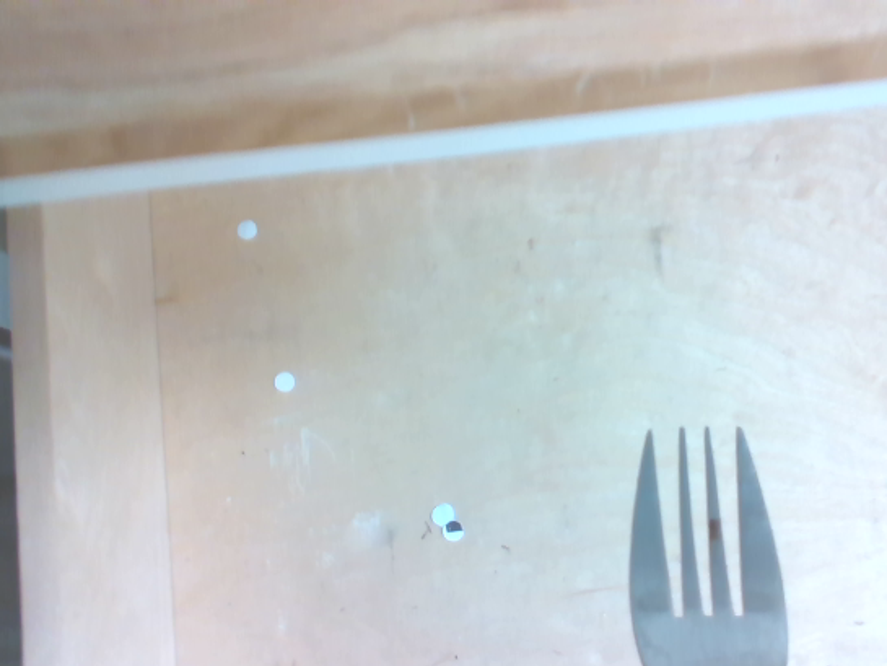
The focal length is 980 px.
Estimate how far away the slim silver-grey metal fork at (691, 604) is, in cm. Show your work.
Physical span: about 5.9 cm
Edges: (630, 604), (785, 604)
Apparent span = 785 - 630 = 155 px
Depth = focal length * physical span / apparent span = 980 * 5.9 / 155 = 37.3 cm
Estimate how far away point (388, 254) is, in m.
0.400
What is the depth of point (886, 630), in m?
0.378
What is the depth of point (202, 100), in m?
0.209
